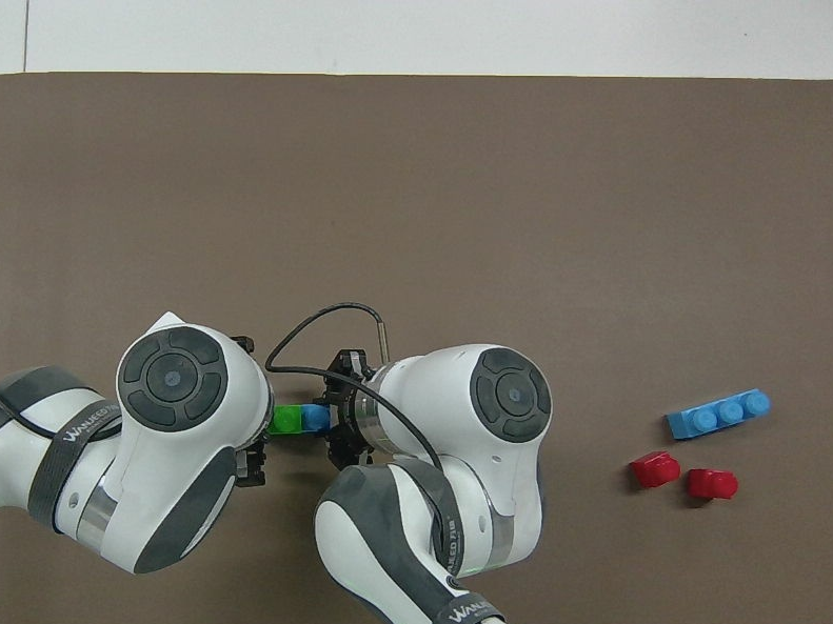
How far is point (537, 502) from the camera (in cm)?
55.1
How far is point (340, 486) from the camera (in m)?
0.53
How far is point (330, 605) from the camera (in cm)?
83.0
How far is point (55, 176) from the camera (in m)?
0.89
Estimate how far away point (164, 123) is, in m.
0.89
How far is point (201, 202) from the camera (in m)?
0.88
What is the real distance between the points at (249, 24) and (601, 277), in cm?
54.2
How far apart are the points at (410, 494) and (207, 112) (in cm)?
59.7
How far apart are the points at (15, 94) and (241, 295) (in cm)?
37.8
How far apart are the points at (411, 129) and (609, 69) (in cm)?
26.0
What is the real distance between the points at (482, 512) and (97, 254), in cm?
58.4
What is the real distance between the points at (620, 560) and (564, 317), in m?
0.29
